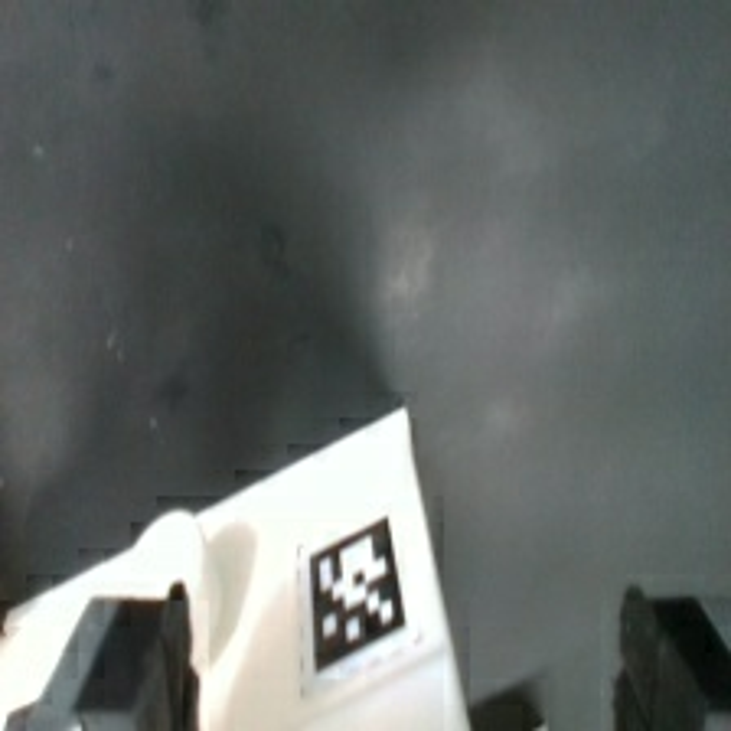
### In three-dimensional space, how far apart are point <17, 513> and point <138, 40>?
7.7 centimetres

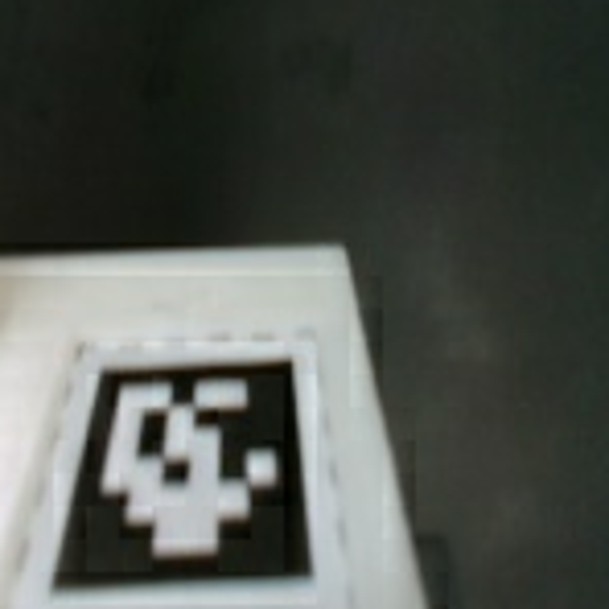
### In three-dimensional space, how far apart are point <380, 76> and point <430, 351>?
3.7 centimetres

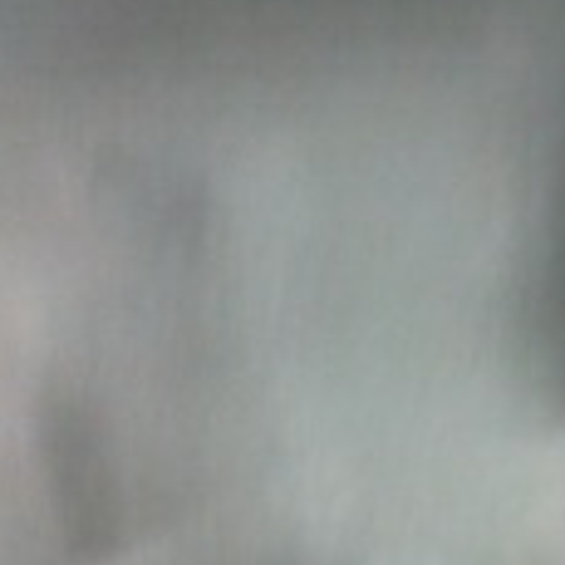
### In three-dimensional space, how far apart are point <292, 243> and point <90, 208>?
2.1 centimetres

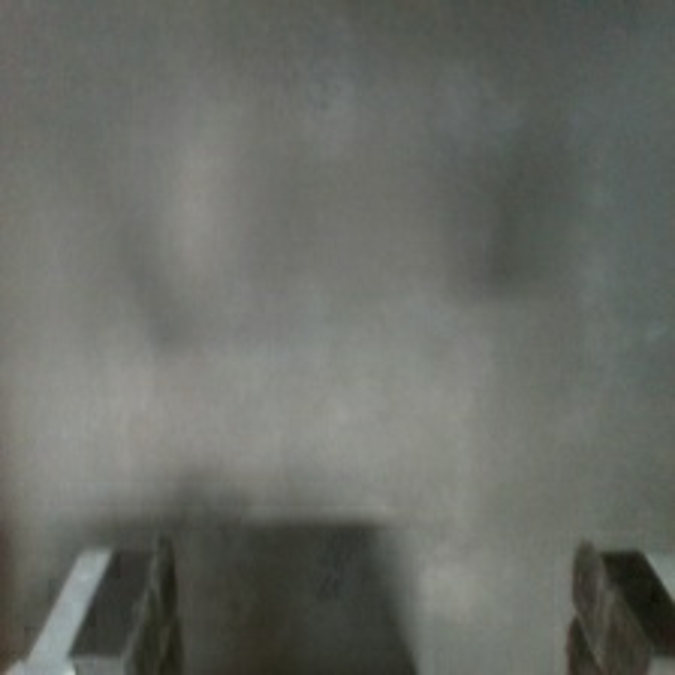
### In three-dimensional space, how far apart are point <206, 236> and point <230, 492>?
3.4 centimetres

